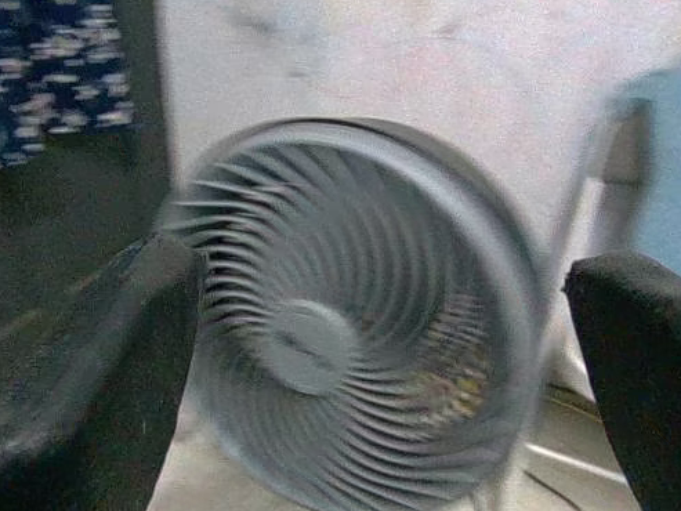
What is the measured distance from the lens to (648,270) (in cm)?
8.8

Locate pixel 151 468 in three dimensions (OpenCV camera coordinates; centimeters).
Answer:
(-2.6, 2.9, 7.8)

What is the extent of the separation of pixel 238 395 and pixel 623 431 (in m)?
0.34

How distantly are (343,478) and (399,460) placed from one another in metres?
0.05

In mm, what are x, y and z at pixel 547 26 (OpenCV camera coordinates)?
(344, -379, 924)

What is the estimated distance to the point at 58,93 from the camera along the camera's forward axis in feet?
3.27

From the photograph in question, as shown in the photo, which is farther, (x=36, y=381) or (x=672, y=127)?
(x=672, y=127)

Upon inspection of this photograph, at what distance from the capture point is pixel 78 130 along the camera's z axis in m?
1.04

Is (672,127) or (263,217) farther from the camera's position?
(672,127)

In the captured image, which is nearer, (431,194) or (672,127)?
(431,194)

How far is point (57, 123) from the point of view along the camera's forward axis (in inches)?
40.08

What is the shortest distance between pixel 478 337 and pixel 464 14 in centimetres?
82.5

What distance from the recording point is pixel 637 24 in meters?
0.87

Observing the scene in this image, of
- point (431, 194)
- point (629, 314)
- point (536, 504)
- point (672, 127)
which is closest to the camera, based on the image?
point (629, 314)

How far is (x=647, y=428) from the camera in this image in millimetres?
78

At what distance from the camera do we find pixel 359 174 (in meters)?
0.31

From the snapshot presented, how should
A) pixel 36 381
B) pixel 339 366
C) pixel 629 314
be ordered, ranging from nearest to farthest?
pixel 36 381, pixel 629 314, pixel 339 366

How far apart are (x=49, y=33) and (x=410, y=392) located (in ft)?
3.08

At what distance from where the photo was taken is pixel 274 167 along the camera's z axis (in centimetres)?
32.5

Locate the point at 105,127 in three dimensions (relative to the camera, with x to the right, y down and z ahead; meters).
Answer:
(-0.446, -0.242, 1.061)

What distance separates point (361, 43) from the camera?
1075 millimetres

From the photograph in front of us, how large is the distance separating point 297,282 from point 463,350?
10.5cm
